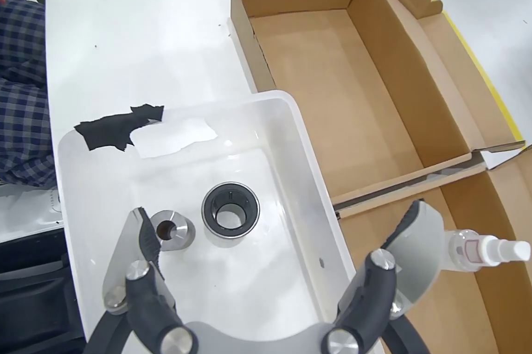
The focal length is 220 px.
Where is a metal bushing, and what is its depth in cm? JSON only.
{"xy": [233, 203], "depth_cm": 23.1}
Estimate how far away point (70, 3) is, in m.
0.297
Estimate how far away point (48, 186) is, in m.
0.423
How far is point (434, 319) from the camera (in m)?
0.267
